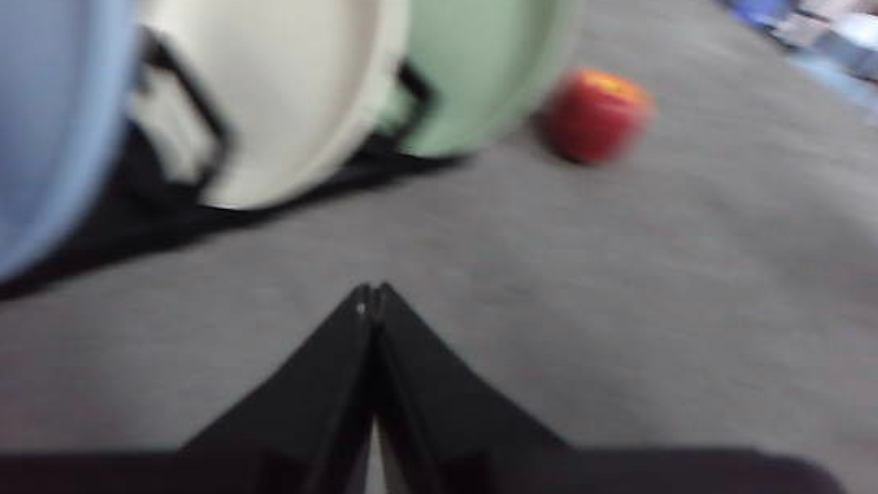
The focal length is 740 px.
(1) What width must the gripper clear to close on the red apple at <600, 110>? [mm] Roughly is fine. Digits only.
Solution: 70
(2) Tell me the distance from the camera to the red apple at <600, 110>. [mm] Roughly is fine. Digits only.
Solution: 556
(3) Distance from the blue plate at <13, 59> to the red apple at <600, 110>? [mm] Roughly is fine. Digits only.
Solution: 400
